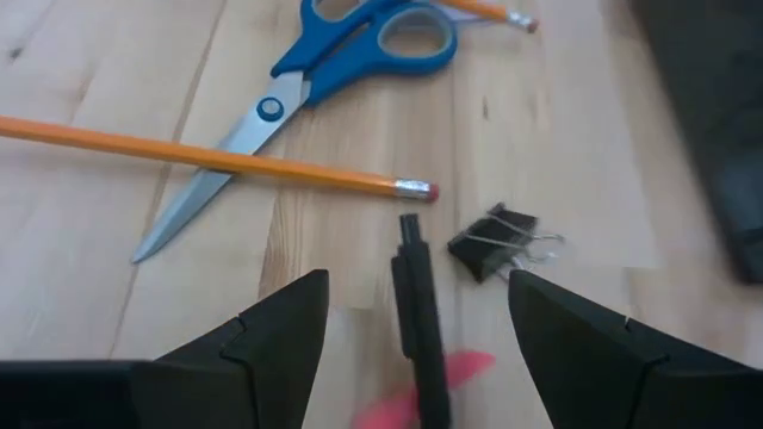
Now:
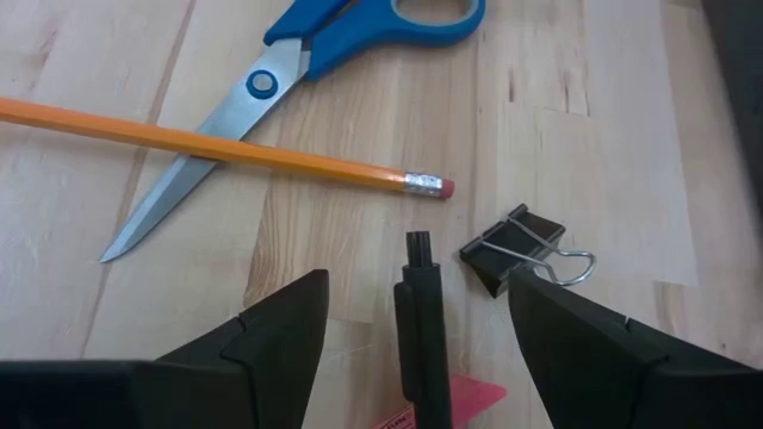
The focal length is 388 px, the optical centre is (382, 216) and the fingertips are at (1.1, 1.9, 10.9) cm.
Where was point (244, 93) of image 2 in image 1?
[255, 117]
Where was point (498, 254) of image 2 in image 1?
[481, 244]
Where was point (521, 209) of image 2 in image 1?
[499, 206]
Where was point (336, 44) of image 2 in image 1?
[333, 75]
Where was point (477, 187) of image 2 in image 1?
[459, 191]
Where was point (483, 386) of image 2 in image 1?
[474, 353]
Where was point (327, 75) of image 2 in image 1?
[325, 101]
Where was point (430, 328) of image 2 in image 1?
[425, 294]
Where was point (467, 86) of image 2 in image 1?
[447, 107]
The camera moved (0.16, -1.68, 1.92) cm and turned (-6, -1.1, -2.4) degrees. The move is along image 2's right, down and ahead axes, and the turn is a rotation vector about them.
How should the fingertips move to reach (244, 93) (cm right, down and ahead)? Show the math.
Same point in image 1: (255, 117)
Lens distortion: small
With the camera's turn undone = (255, 117) rotated by (6, 1.1, 2.4) degrees = (264, 68)
Parallax in y = 68 - 93 = -25 px
Pixels from centre = 68 - 216 = -148 px
Depth = (focal length * move down - pixels from centre * move ahead) / parallax = (388 * (-1.68) - (-148) * 1.92) / (-25) = (-651.84 - (-284.16)) / (-25) = -367.68 / (-25) = 14.7 cm
Right of the camera = (x - centre x) * depth / focal length = (244 - 382) * 14.7 / 388 = -5.2 cm
Down from the camera = (y - centre y) * depth / focal length = (93 - 216) * 14.7 / 388 = -4.7 cm
Offset = (right, down, depth) - fingertips = (-5.2, -4.7, 14.7) - (1.1, 1.9, 10.9) = (-6.3, -6.6, 3.8) cm
Between the fingers? no
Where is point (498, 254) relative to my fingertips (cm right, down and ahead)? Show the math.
Same point in image 1: (481, 244)
Lens distortion: small
With the camera's turn undone = (481, 244) rotated by (6, 1.1, 2.4) degrees = (488, 208)
Parallax in y = 208 - 254 = -46 px
Pixels from centre = 208 - 216 = -8 px
Depth = (focal length * move down - pixels from centre * move ahead) / parallax = (388 * (-1.68) - (-8) * 1.92) / (-46) = (-651.84 - (-15.36)) / (-46) = -636.48 / (-46) = 13.8 cm
Right of the camera = (x - centre x) * depth / focal length = (498 - 382) * 13.8 / 388 = 4.1 cm
Down from the camera = (y - centre y) * depth / focal length = (254 - 216) * 13.8 / 388 = 1.4 cm
Offset = (right, down, depth) - fingertips = (4.1, 1.4, 13.8) - (1.1, 1.9, 10.9) = (3.0, -0.5, 2.9) cm
Between the fingers? no
